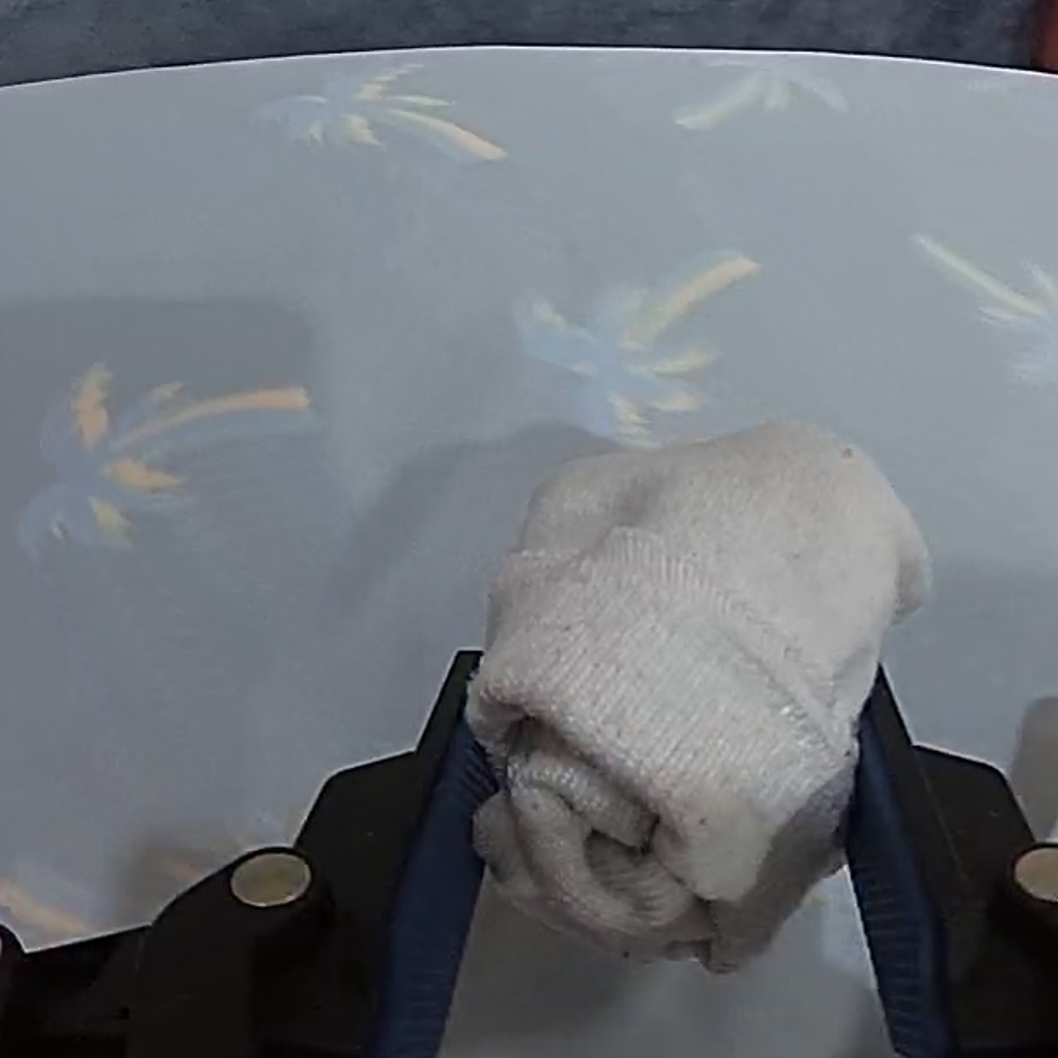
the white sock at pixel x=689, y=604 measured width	37 mm
